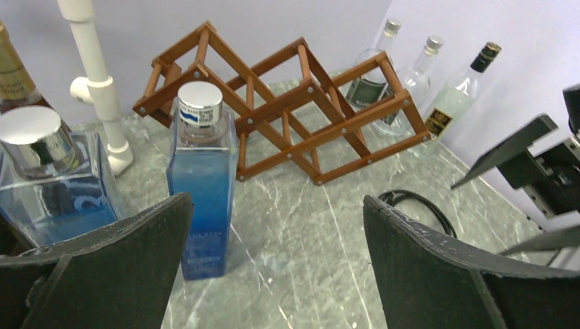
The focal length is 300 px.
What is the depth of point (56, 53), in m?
0.482
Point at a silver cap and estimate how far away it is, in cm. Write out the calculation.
Location: (35, 137)
Opposite edges: (25, 107), (44, 166)
Apparent size = sqrt((44 - 25)^2 + (166 - 107)^2) = 62 px
Actual size: about 3.9 cm
Distance = focal length * actual size / apparent size = 300 * 3.9 / 62 = 18.9 cm
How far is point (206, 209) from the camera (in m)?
0.299
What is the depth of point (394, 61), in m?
0.881
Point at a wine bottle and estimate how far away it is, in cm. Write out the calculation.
Location: (452, 103)
Opposite edges: (413, 153), (496, 44)
Apparent size = sqrt((496 - 413)^2 + (153 - 44)^2) = 137 px
Actual size: about 27.9 cm
Distance = focal length * actual size / apparent size = 300 * 27.9 / 137 = 61.1 cm
